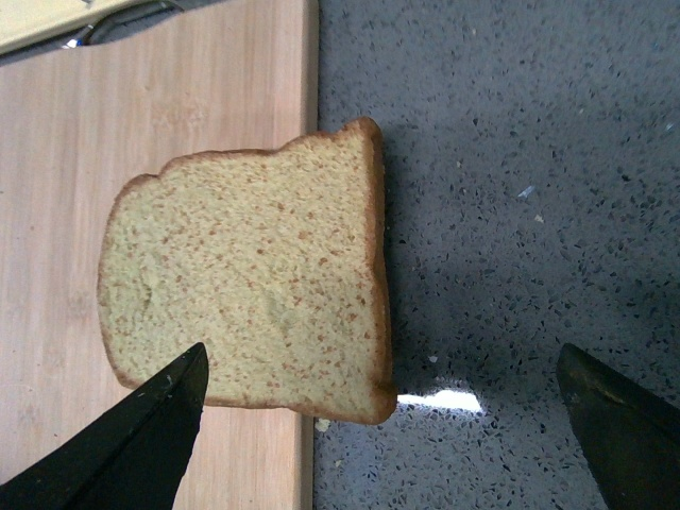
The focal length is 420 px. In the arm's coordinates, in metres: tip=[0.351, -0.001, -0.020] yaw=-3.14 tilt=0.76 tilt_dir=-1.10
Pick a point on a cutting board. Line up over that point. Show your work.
Cutting board: at (220, 77)
Spot straight below the gripper: (435, 341)
Error right in the picture ≈ -0.099 m
Error up in the picture ≈ 0.126 m
Picture right, in the arm's axes = (cos(yaw), sin(yaw)) = (cos(-3.14), sin(-3.14)) = (-1.000, -0.002)
Picture up, in the arm's axes = (-sin(yaw), cos(yaw)) = (0.002, -1.000)
Move = error right * picture right + error up * picture up = -0.099 * (-1.000, -0.002) + 0.126 * (0.002, -1.000) = (0.099, -0.126) m
New position = tip + move = (0.351, -0.001) + (0.099, -0.126) = (0.450, -0.127) m
Length of the move = sqrt(0.099^2 + (-0.126)^2) = 0.160 m
Already lined up (within 0.02 m)? 0.160 >= 0.02, so no
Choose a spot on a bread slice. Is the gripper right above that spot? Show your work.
Bread slice: at (241, 252)
Spot straight below the gripper: (435, 341)
Error right in the picture ≈ -0.074 m
Error up in the picture ≈ 0.036 m
Picture right, in the arm's axes = (cos(yaw), sin(yaw)) = (cos(-3.14), sin(-3.14)) = (-1.000, -0.002)
Picture up, in the arm's axes = (-sin(yaw), cos(yaw)) = (0.002, -1.000)
Move = error right * picture right + error up * picture up = -0.074 * (-1.000, -0.002) + 0.036 * (0.002, -1.000) = (0.074, -0.036) m
New position = tip + move = (0.351, -0.001) + (0.074, -0.036) = (0.425, -0.037) m
Length of the move = sqrt(0.074^2 + (-0.036)^2) = 0.082 m
Lined up (within 0.02 m)? 0.082 >= 0.02, so no
